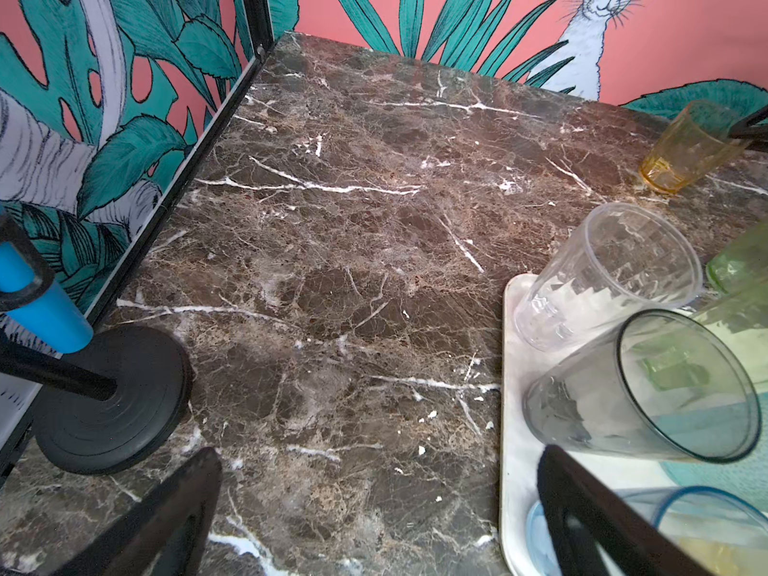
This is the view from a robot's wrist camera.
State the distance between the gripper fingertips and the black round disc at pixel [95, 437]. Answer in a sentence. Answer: The Euclidean distance from the gripper fingertips to the black round disc at pixel [95, 437] is 28.1 cm.
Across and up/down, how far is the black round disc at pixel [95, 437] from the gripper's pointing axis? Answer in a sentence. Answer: To line the gripper up with the black round disc at pixel [95, 437] in its own frame, it should move 22.2 cm left and 13.1 cm down.
